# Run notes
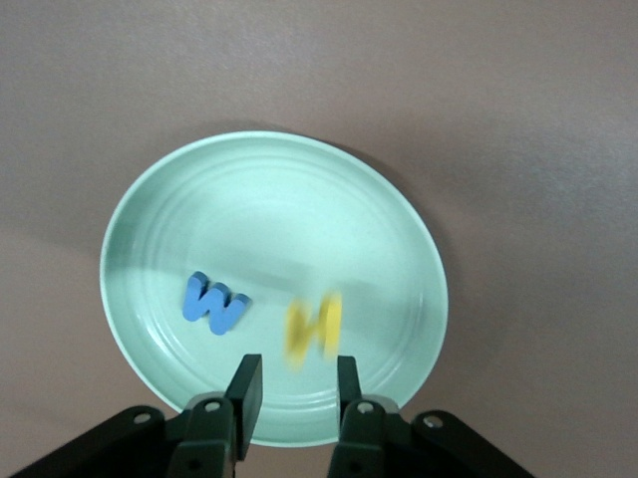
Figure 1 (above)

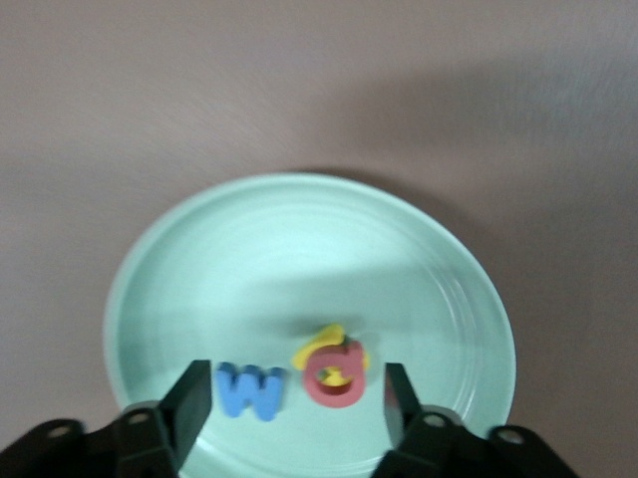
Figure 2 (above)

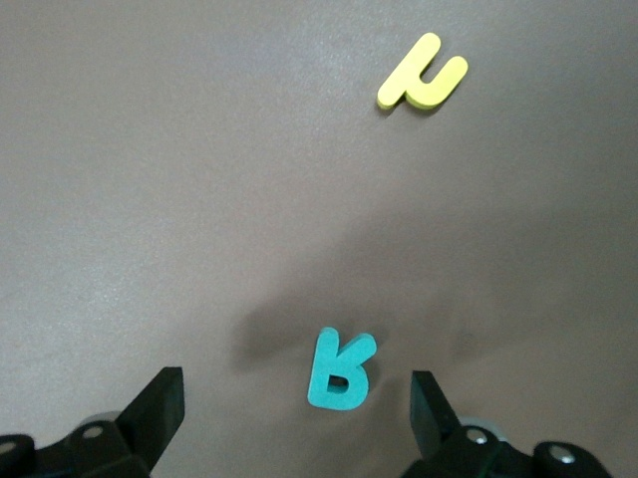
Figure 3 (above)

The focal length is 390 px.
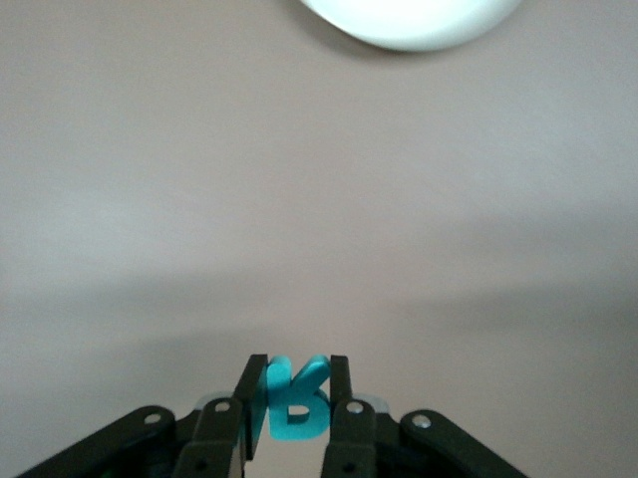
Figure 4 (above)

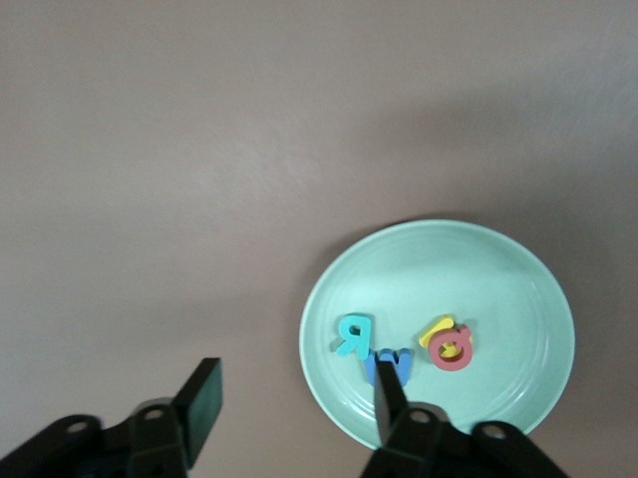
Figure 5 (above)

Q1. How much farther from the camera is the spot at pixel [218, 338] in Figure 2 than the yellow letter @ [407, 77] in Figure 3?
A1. 2.3 in

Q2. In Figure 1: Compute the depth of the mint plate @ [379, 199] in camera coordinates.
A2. ~8.0 in

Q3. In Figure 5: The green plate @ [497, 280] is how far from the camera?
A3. ~11.4 in

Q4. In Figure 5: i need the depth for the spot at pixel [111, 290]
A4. ~13.5 in

